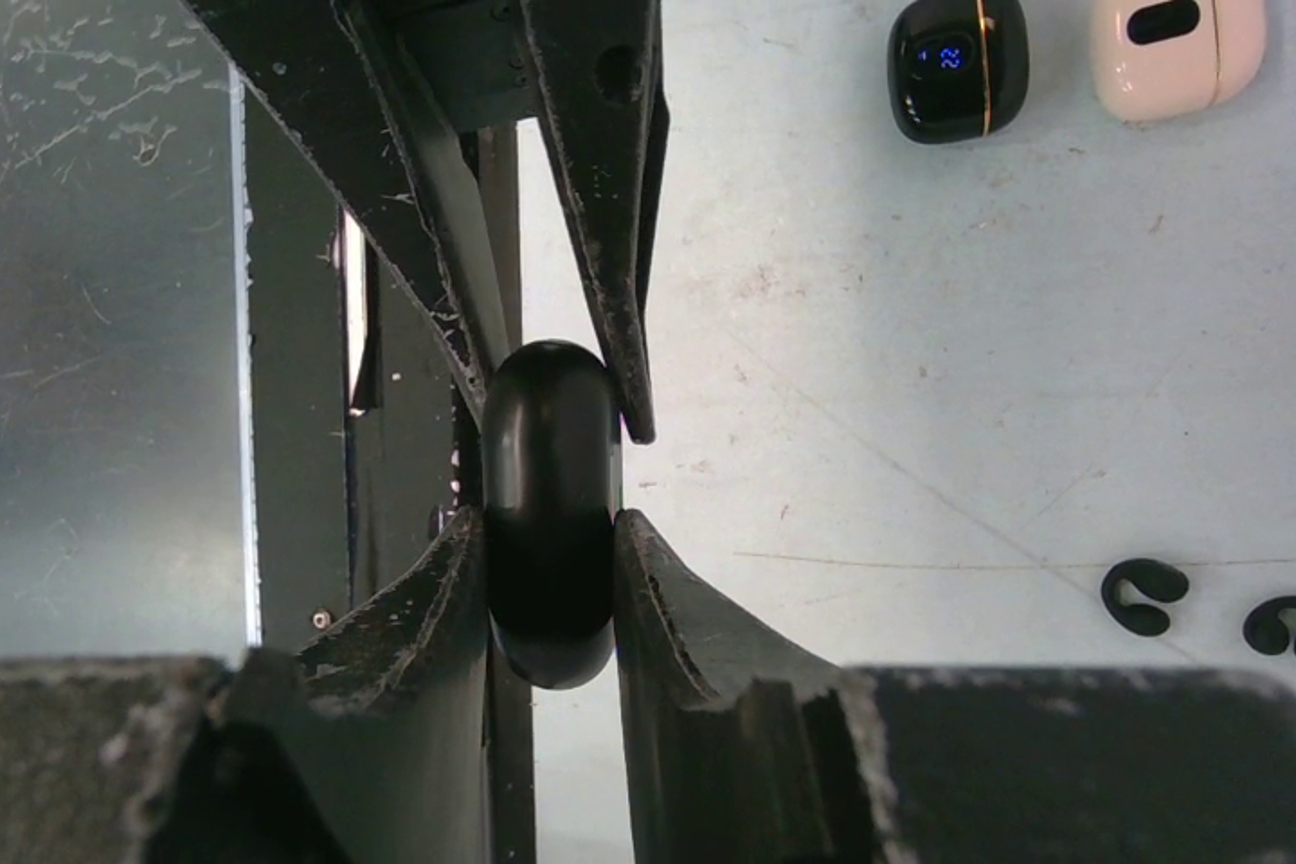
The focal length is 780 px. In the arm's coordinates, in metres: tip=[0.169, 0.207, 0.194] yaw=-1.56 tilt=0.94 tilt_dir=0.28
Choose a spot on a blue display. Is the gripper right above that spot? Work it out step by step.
Blue display: at (954, 60)
Going straight down, the gripper lands at: (551, 526)
Offset right in the image ≈ 0.092 m
Offset up in the image ≈ 0.149 m
Image right, in the arm's axes = (cos(yaw), sin(yaw)) = (cos(-1.56), sin(-1.56)) = (0.011, -1.000)
Image up, in the arm's axes = (-sin(yaw), cos(yaw)) = (1.000, 0.011)
Move = offset right × image right + offset up × image up = 0.092 × (0.011, -1.000) + 0.149 × (1.000, 0.011) = (0.150, -0.090) m
New position = tip + move = (0.169, 0.207) + (0.150, -0.090) = (0.319, 0.117) m
Distance to move = √(0.150² + (-0.090)²) = 0.175 m
Lined up (within 0.02 m)? 0.175 ≥ 0.02, so no
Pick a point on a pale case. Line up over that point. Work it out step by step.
Pale case: at (1178, 49)
Going straight down, the gripper lands at: (551, 526)
Offset right in the image ≈ 0.156 m
Offset up in the image ≈ 0.140 m
Image right, in the arm's axes = (cos(yaw), sin(yaw)) = (cos(-1.56), sin(-1.56)) = (0.011, -1.000)
Image up, in the arm's axes = (-sin(yaw), cos(yaw)) = (1.000, 0.011)
Move = offset right × image right + offset up × image up = 0.156 × (0.011, -1.000) + 0.140 × (1.000, 0.011) = (0.142, -0.154) m
New position = tip + move = (0.169, 0.207) + (0.142, -0.154) = (0.311, 0.053) m
Distance to move = √(0.142² + (-0.154)²) = 0.209 m
Lined up already (within 0.02 m)? 0.209 ≥ 0.02, so no
